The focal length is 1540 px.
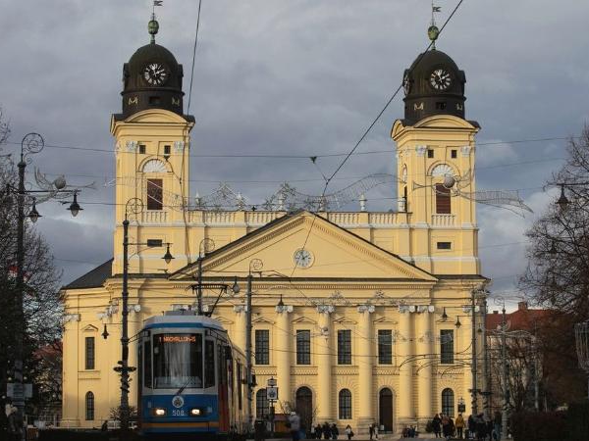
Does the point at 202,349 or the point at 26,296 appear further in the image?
the point at 26,296

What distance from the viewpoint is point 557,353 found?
2064 inches

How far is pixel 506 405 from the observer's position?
70800mm

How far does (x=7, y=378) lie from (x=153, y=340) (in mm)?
5712

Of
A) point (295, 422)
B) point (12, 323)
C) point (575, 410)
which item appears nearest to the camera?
point (575, 410)

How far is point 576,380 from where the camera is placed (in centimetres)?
6015

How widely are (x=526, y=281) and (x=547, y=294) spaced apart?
2332mm

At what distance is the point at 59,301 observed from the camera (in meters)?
57.8

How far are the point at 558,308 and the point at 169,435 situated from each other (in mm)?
19058

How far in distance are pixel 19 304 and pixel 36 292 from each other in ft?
21.2

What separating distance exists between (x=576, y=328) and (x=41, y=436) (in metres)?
21.4

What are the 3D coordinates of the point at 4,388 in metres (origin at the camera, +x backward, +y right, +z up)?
(-37.70, -7.08, -4.11)

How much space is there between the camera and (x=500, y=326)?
217ft

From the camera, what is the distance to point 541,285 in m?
50.7

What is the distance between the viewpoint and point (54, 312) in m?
56.2

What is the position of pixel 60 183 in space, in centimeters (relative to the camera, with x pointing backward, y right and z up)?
(-3822, -579, 91)

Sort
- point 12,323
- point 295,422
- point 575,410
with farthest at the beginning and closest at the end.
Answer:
point 295,422
point 12,323
point 575,410

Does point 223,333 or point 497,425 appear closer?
point 223,333

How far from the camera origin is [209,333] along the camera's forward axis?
36.5 metres

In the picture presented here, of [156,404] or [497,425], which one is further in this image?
[497,425]

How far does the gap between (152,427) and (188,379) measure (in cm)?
139

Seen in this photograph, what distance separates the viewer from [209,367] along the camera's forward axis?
36190 millimetres

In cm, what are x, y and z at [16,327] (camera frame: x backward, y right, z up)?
(-4347, -783, -302)
